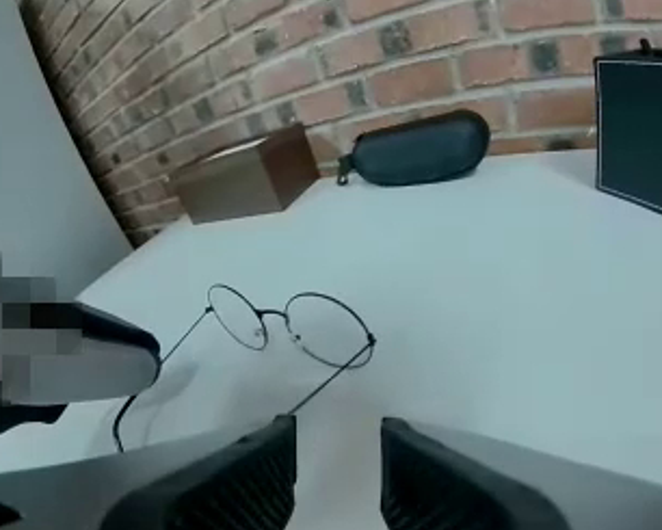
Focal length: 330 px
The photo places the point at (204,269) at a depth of fifteen inches.
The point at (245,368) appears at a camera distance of nine inches.
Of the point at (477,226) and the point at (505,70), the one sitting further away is the point at (505,70).
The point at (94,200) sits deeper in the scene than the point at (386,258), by seventeen inches.
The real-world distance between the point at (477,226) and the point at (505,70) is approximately nine inches.
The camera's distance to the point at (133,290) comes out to sixteen inches.
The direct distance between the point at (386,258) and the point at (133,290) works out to thirteen inches.
